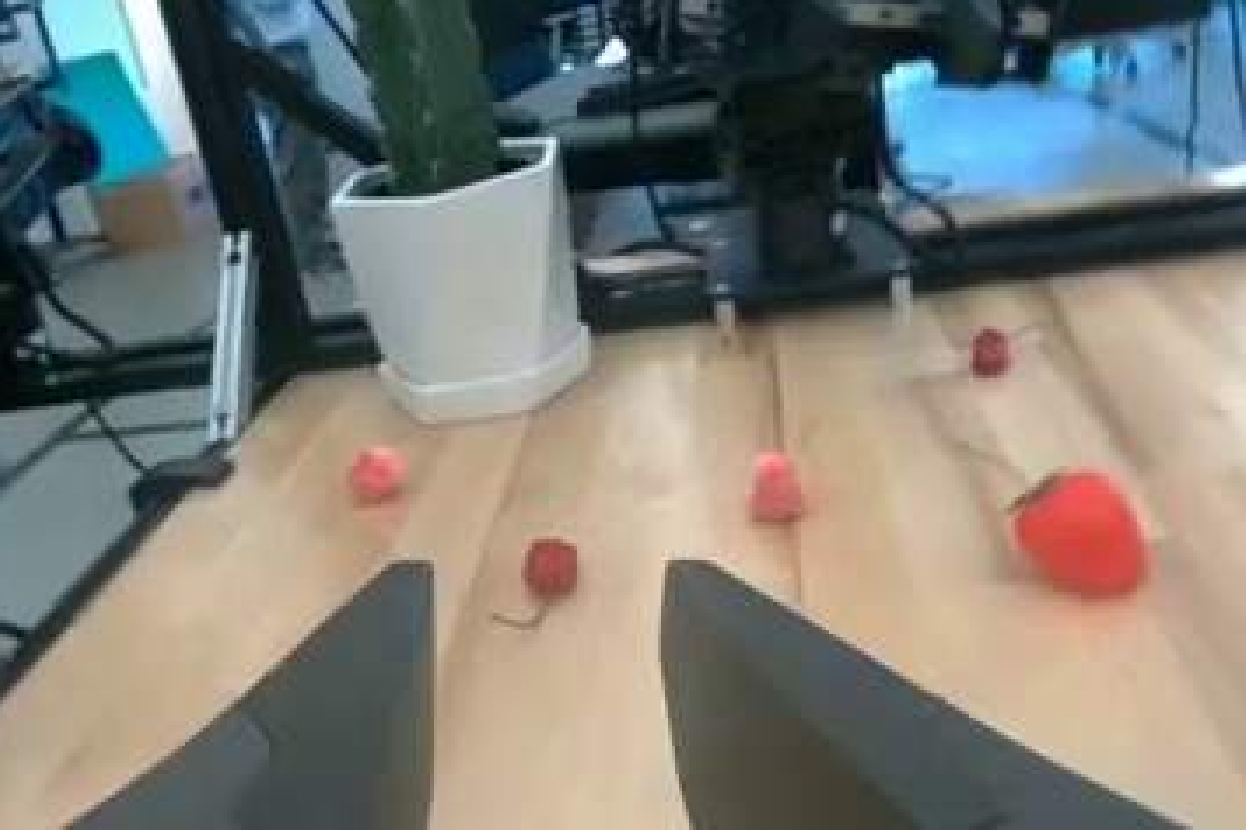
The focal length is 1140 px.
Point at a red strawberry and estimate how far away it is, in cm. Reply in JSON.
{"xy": [1076, 523], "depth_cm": 39.4}
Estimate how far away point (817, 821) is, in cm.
7.3
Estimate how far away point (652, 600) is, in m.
0.46
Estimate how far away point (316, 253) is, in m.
0.81
